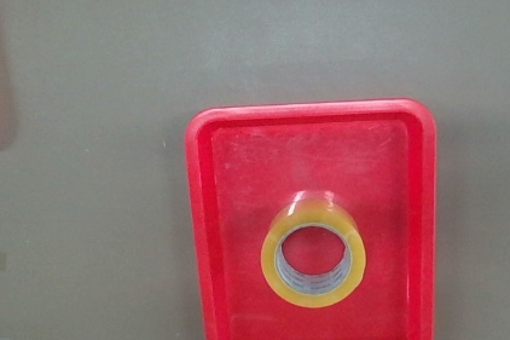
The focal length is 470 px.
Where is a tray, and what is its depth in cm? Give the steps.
Pixel: (239, 178)
Edges: (196, 250), (435, 239)
Size in the image = √((435 − 196)² + (250 − 239)²) = 239 px
Real size ≈ 26.5 cm
Depth = focal length × real size / size in the image = 470 × 26.5 / 239 = 52.1 cm
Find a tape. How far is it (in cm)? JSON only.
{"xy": [271, 264], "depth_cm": 50.0}
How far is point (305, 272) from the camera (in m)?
0.556
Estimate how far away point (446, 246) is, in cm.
54.4
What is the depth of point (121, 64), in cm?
50.8
